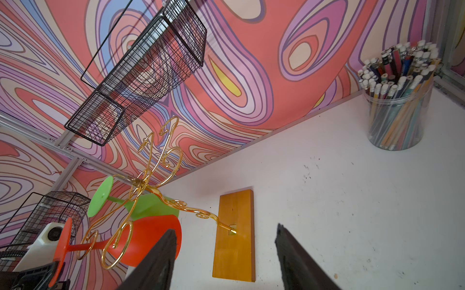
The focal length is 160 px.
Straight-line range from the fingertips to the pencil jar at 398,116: 38.1 centimetres.
